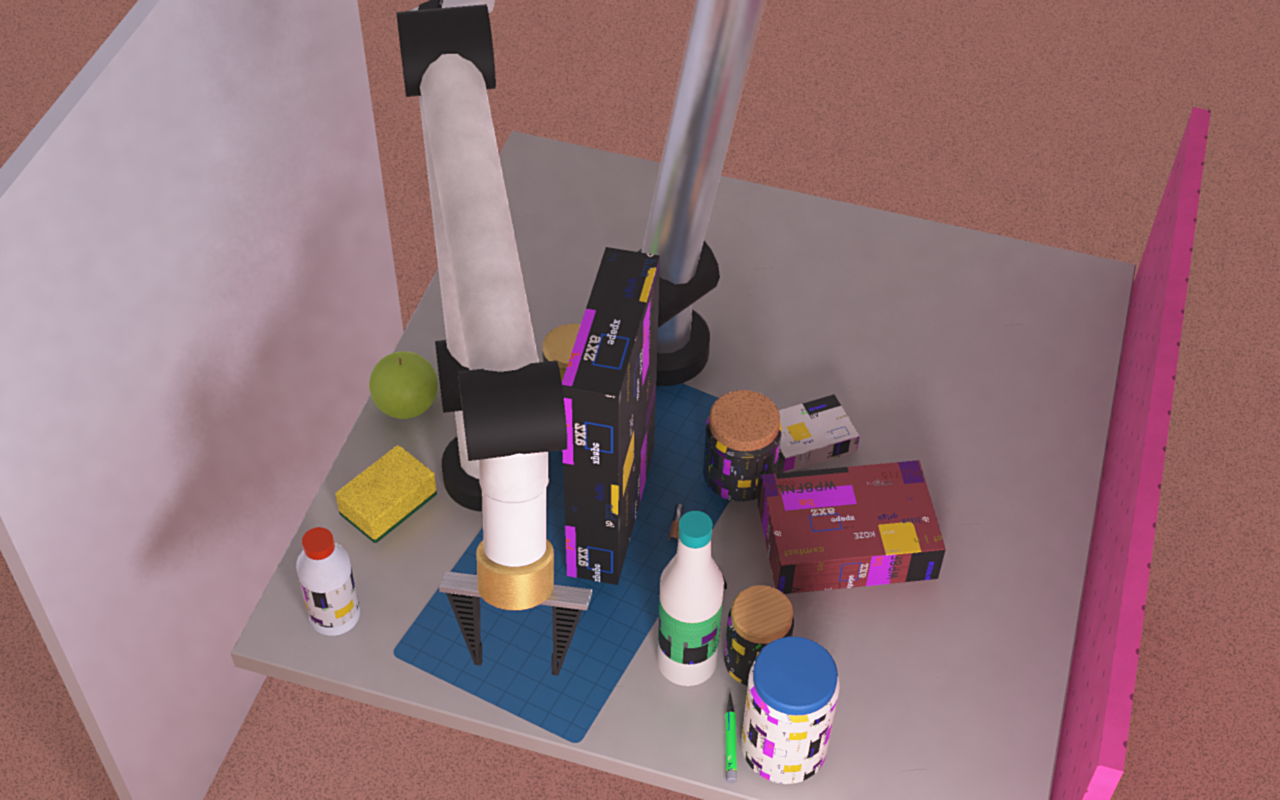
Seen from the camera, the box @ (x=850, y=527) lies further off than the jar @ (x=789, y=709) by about 0.2m.
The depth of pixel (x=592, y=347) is 1.6m.
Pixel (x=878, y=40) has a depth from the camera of 3.3m.
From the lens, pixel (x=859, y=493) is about 1.8m away.
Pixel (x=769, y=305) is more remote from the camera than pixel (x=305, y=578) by 0.4m.
